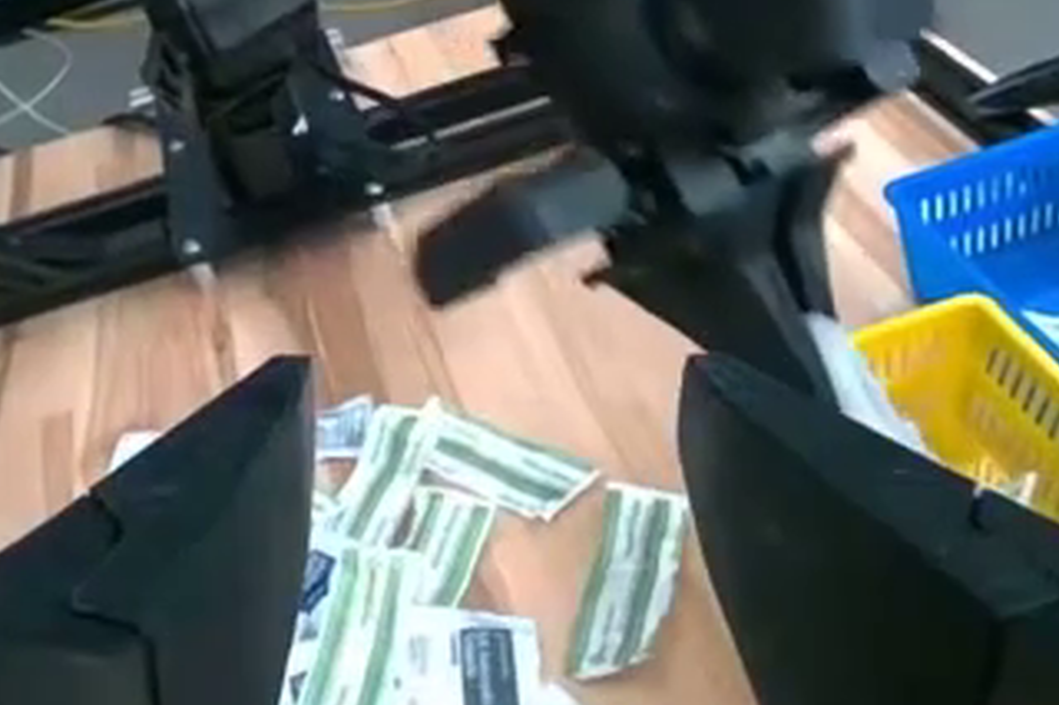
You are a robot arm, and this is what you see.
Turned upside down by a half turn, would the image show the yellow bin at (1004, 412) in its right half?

no

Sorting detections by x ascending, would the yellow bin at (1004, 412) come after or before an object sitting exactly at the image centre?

after

